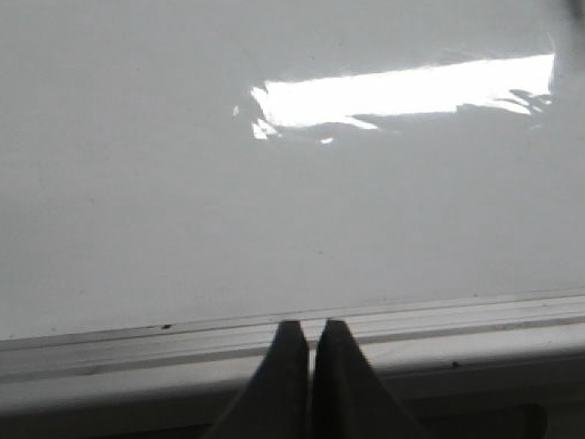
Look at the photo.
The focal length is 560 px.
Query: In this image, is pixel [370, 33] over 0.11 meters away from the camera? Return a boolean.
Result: True
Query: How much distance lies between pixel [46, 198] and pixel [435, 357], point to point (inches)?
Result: 5.3 inches.
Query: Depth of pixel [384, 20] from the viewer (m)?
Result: 0.220 meters.
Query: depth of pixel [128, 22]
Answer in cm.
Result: 20.7 centimeters.
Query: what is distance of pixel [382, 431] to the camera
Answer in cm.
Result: 7.5 centimeters.
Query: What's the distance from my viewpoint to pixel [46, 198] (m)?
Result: 0.191 meters.
